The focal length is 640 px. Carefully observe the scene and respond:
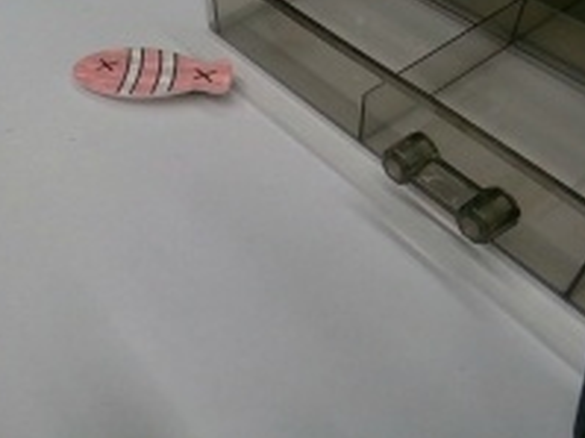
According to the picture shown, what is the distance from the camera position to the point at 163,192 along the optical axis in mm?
185

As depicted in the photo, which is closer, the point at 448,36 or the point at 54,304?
the point at 54,304

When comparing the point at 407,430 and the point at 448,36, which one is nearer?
the point at 407,430

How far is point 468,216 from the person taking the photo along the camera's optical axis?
0.16 metres

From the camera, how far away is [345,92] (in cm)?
18.9

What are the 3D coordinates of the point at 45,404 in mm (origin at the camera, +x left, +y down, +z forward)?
(58, 44, 142)

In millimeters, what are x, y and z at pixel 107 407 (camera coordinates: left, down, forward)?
(43, 44, 142)

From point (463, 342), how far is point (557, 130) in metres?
0.08

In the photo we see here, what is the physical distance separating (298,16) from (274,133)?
0.04 m

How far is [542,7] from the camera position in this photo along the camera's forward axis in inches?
9.06

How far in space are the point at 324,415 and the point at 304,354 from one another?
0.02 meters

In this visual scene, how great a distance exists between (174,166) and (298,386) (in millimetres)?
80

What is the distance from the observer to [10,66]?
22.4 centimetres

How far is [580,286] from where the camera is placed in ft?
0.51

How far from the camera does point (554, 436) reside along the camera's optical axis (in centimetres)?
14.1

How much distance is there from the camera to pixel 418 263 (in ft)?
0.56

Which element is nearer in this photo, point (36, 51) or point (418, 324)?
point (418, 324)
